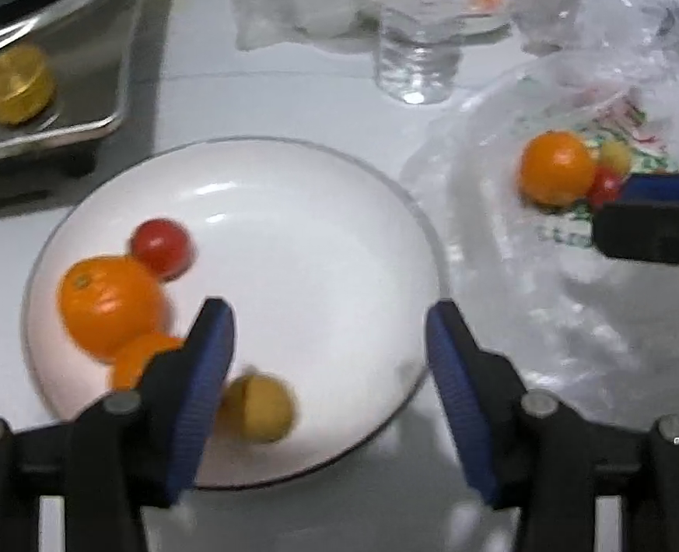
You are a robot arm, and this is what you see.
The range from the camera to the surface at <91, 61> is 0.22 m.
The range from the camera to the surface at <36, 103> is 0.19 m.
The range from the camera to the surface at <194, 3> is 0.47 m.
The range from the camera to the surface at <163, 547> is 0.15 m.
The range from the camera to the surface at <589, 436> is 0.07 m.
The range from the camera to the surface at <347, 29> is 0.39 m.
